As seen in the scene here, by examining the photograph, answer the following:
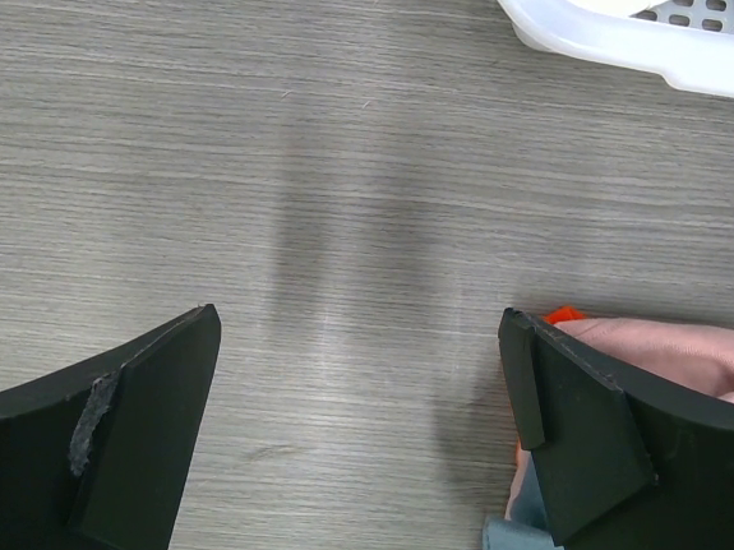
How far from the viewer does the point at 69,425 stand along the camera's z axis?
0.255 ft

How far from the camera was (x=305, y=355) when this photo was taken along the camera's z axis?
255 mm

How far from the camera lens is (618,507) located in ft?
0.280

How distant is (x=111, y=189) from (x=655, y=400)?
9.74 inches

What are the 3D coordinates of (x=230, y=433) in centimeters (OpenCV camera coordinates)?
(-7.0, 8.1, 25.9)

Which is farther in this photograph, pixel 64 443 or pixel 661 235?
pixel 661 235

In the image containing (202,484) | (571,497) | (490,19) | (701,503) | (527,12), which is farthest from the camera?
(202,484)

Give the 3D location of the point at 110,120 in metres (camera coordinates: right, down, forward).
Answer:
(-0.126, -0.076, 0.242)

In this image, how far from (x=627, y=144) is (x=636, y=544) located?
214 millimetres

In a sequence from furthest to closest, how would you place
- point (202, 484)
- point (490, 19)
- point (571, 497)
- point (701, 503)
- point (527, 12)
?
point (202, 484) > point (490, 19) > point (527, 12) > point (571, 497) > point (701, 503)

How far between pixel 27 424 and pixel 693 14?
0.297 m

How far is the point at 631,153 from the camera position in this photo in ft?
0.804

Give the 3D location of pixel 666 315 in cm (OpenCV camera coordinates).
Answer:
(15.3, 2.1, 25.3)

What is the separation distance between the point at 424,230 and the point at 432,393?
0.083 m

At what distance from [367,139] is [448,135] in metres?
0.040

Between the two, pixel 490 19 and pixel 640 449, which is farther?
pixel 490 19

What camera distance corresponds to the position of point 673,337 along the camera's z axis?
0.223m

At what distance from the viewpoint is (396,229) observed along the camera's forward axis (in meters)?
0.248

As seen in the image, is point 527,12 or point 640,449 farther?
point 527,12

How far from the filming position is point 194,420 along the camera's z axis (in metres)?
0.132

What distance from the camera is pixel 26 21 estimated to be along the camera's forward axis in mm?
237

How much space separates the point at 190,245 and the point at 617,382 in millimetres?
210

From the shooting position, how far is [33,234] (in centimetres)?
24.8
